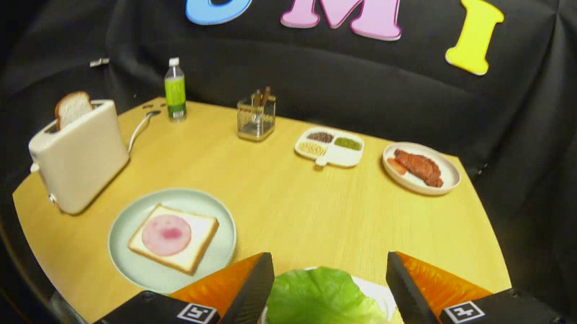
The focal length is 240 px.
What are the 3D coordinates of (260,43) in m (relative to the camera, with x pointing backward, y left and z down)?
(-0.665, 0.107, -0.429)

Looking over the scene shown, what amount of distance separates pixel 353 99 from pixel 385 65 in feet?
0.524

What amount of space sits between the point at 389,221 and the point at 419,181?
160 millimetres

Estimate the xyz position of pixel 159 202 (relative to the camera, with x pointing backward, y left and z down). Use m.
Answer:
(-0.351, 0.221, 0.075)

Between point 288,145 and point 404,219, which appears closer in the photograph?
point 404,219

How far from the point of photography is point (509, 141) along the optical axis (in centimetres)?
55.8

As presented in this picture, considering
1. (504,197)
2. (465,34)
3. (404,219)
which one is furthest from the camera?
(504,197)

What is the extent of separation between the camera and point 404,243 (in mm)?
315

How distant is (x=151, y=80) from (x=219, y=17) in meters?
0.457

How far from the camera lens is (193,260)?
0.254m

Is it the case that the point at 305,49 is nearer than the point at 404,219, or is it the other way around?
the point at 404,219

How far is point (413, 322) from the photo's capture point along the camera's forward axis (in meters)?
0.069

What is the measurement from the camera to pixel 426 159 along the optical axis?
0.491 meters

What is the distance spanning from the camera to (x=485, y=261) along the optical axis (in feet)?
0.833

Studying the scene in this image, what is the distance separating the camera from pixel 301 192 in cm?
42.1

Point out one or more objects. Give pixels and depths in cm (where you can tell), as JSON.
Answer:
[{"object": "bread slice", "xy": [73, 107]}, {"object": "small white tray", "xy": [375, 292]}, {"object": "green lettuce leaf", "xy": [320, 308]}, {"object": "pale green plate", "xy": [131, 253]}, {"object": "cream toaster", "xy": [80, 159]}, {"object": "green bottle", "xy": [175, 90], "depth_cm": 61.8}]

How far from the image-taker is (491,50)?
1.454ft

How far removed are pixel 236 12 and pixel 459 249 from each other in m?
0.930
